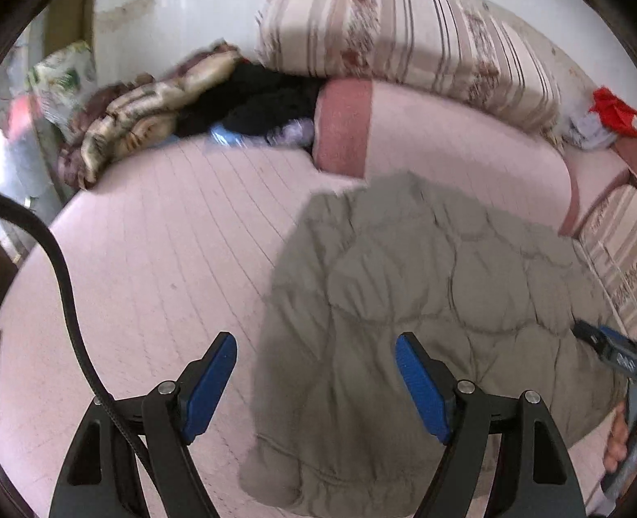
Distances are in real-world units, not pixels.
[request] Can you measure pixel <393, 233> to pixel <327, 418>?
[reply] approx. 14.3cm
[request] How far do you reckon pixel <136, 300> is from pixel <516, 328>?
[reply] approx. 36.3cm
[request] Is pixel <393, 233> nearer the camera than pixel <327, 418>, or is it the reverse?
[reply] pixel <327, 418>
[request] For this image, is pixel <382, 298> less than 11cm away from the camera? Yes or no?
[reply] no
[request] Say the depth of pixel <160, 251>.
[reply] approx. 28.7cm
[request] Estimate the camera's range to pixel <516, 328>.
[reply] approx. 13.3cm
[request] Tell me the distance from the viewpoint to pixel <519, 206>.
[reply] approx. 45.8cm
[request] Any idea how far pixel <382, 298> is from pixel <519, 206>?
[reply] approx. 55.8cm
